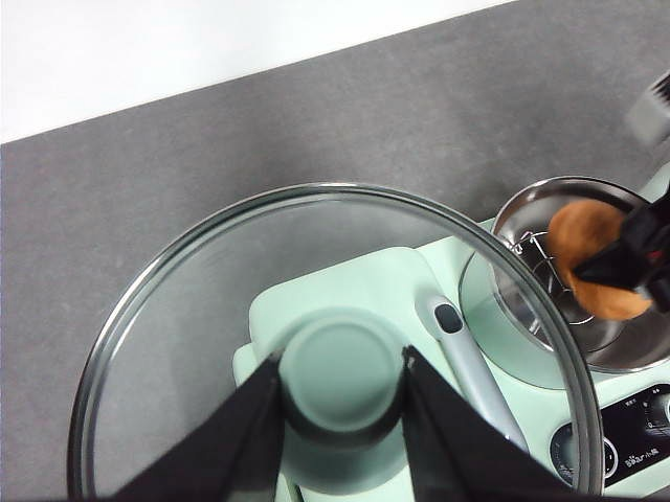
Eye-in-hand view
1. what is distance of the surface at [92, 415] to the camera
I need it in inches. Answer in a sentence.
The z-distance from the camera to the surface at [92, 415] is 5.8 in.
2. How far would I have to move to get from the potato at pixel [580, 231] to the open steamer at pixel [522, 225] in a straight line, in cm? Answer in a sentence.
In the real scene, the potato at pixel [580, 231] and the open steamer at pixel [522, 225] are separated by 4.3 cm, point to point.
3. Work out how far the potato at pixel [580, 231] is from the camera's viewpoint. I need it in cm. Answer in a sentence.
The potato at pixel [580, 231] appears at a camera distance of 36.3 cm.
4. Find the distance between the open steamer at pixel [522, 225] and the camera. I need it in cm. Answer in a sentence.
The open steamer at pixel [522, 225] is at a depth of 39.1 cm.
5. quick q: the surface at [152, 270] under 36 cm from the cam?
yes
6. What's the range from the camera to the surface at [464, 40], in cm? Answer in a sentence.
Relative to the camera, the surface at [464, 40] sits at a depth of 63.8 cm.
